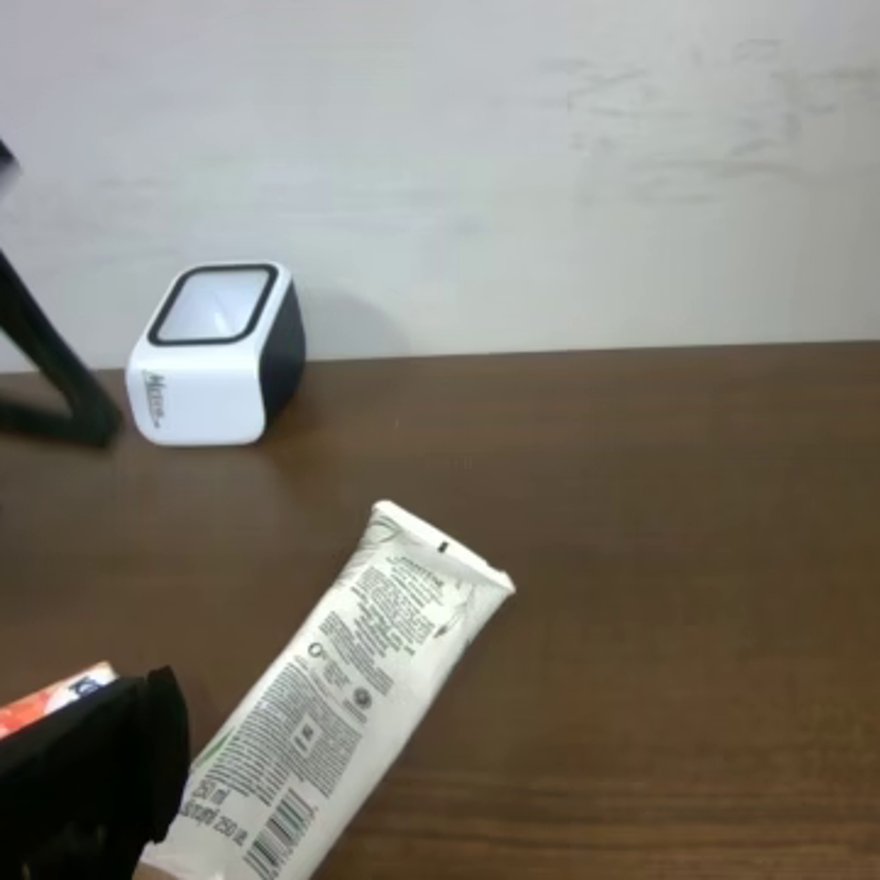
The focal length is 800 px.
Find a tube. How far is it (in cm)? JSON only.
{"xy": [304, 749], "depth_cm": 25.8}
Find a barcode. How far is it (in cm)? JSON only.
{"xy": [282, 832], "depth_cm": 23.9}
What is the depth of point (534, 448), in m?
0.501
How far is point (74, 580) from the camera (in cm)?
40.7
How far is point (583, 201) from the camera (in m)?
0.581
